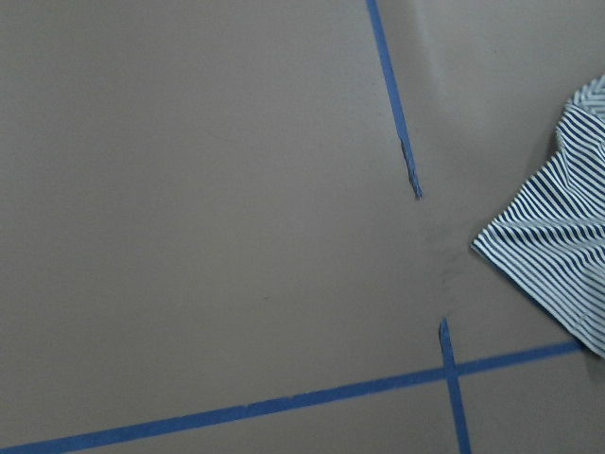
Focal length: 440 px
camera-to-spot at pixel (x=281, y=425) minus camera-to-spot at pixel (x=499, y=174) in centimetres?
-8.2

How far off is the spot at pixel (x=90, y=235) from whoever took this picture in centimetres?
33.5

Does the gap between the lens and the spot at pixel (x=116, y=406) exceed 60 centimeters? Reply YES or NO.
NO

